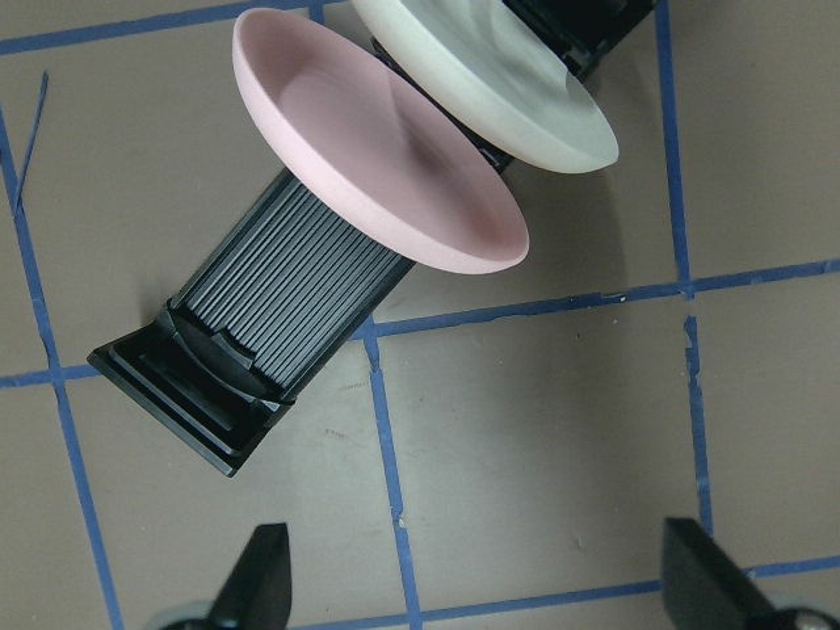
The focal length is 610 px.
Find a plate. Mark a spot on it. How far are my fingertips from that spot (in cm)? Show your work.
Where the fingertips would meet: at (470, 535), depth ≈ 16.0 cm
Plate: at (360, 137), depth ≈ 36.4 cm
Ahead = object depth - fingertip depth = 36.4 - 16.0 = 20.4 cm
Right of the fingertips ≈ -5.0 cm
Down from the fingertips ≈ -16.5 cm
Distance = sqrt(ahead^2 + right^2 + down^2) = sqrt(20.4^2 + (-5.0)^2 + (-16.5)^2) = 26.7 cm
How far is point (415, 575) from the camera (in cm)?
48.5
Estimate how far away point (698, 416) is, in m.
0.466
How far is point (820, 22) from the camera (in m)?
0.425
